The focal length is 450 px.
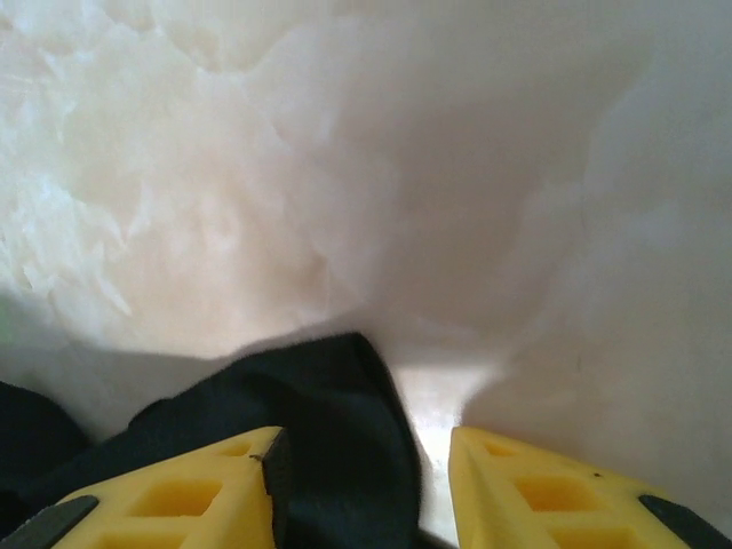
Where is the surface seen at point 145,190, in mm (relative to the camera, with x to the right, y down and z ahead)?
(-62, -25, 126)

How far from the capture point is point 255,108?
9.7cm

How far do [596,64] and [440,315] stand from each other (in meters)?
0.05

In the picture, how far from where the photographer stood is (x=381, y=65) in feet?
0.26

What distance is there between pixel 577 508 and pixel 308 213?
0.240 feet

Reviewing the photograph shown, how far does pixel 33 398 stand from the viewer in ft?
0.65

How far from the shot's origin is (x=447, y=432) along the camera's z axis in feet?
0.31

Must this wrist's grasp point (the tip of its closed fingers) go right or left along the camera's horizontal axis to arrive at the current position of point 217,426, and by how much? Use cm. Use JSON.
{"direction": "left", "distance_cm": 3.9}

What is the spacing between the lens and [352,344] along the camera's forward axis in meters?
0.10

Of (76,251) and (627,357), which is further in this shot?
(76,251)

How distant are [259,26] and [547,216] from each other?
68 millimetres

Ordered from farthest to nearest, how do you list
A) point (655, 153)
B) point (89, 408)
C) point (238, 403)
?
point (89, 408)
point (238, 403)
point (655, 153)

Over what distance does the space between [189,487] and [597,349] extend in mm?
70

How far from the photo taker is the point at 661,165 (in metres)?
0.06

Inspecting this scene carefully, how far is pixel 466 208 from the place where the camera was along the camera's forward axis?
0.08 meters

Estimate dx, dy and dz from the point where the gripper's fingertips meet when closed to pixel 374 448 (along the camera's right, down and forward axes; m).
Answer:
(0.001, 0.003, 0.008)

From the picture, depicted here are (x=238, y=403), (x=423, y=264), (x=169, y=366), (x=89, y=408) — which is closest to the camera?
(x=423, y=264)

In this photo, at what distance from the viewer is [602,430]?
78 millimetres

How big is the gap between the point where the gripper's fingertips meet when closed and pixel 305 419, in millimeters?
20

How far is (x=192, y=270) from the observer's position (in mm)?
125

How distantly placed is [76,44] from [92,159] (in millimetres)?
31

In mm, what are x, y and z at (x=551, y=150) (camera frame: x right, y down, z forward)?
(29, -20, 69)

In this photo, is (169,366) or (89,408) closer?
(169,366)

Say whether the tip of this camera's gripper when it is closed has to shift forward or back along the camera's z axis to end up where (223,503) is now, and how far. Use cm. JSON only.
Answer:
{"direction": "back", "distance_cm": 3.0}

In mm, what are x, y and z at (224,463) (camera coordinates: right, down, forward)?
(-24, 31, 74)

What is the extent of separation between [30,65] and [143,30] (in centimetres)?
5.8

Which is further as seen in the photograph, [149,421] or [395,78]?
[149,421]
